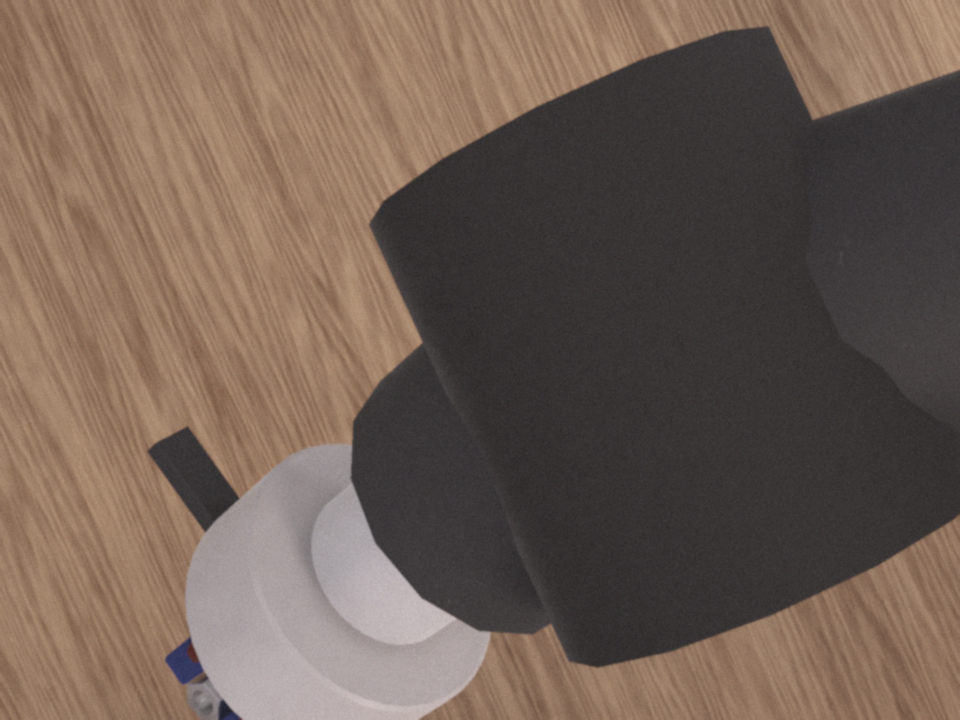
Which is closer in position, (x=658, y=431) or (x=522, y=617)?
(x=658, y=431)

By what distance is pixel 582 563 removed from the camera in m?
0.28

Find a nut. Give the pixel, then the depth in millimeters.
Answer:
[206, 699], 449 millimeters

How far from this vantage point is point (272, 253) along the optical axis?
79.3 cm

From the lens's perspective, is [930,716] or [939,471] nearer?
[939,471]

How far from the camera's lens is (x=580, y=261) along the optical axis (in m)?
0.27

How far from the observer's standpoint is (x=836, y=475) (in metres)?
0.27

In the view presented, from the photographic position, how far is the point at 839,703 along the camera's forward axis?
2.573 feet

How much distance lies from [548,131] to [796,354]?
6.1 centimetres

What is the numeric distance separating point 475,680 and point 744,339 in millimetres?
545

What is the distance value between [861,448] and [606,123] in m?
0.07

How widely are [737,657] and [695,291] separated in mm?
551

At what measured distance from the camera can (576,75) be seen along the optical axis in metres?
0.80

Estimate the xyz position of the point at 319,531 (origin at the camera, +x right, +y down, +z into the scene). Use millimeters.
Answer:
(-40, 43, 373)

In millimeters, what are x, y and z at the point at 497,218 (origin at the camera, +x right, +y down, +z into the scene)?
(3, -26, 277)

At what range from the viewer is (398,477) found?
0.33 m

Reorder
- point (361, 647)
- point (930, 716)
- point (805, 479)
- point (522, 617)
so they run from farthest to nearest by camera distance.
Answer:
1. point (930, 716)
2. point (361, 647)
3. point (522, 617)
4. point (805, 479)

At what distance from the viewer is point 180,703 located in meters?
0.78
